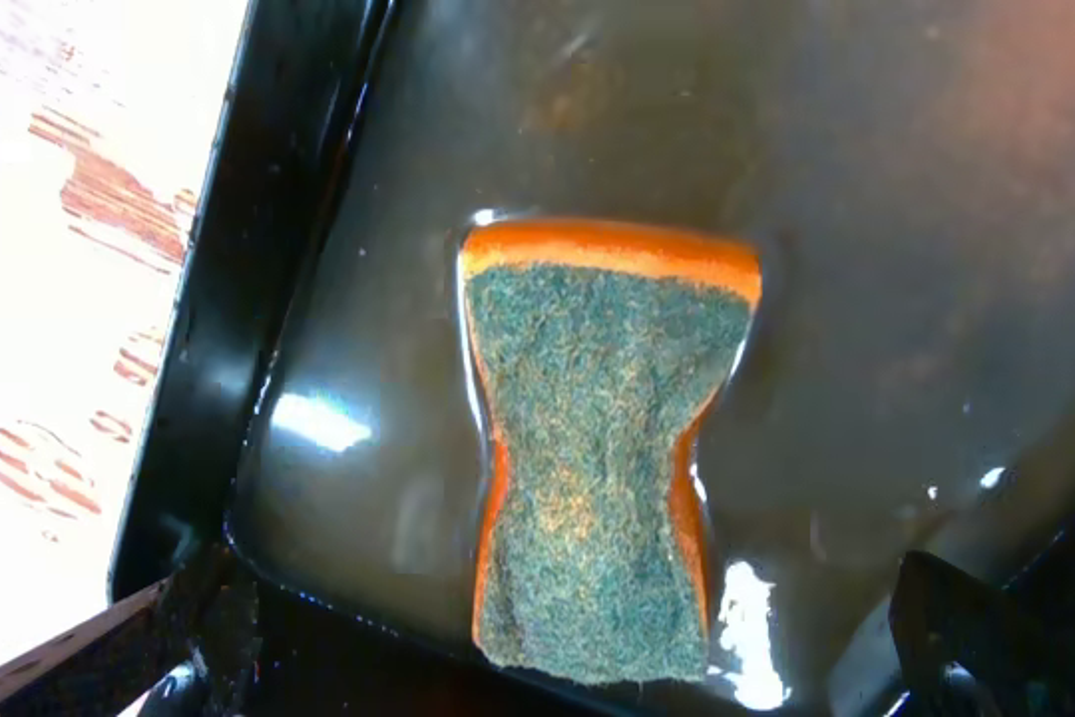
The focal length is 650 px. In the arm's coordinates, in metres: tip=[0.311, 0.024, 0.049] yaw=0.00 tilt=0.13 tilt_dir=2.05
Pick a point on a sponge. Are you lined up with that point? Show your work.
Sponge: pixel (608, 305)
Going straight down, the gripper lands at: (577, 471)
Gap right in the picture ≈ 0.005 m
Gap up in the picture ≈ 0.034 m
Picture right, in the arm's axes = (cos(yaw), sin(yaw)) = (cos(0.00), sin(0.00)) = (1.000, 0.000)
Picture up, in the arm's axes = (-sin(yaw), cos(yaw)) = (0.000, 1.000)
Move = gap right × picture right + gap up × picture up = 0.005 × (1.000, 0.000) + 0.034 × (0.000, 1.000) = (0.005, 0.034) m
Goal = tip + move = (0.311, 0.024) + (0.005, 0.034) = (0.316, 0.058) m
Length of the move = √(0.005² + 0.034²) = 0.034 m
Lined up (within 0.02 m)? 0.034 ≥ 0.02, so no
